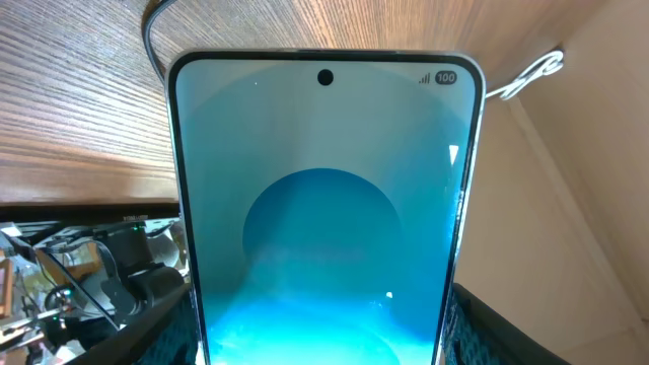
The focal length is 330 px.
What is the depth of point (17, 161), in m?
0.26
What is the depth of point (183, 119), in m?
0.07
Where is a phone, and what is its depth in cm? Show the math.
Location: (326, 136)
Edges: (182, 207), (464, 207)
Apparent size = 464 - 182 = 282 px
True size: about 7.0 cm
Distance = focal length * true size / apparent size = 330 * 7.0 / 282 = 8.2 cm
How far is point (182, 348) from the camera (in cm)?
8.2
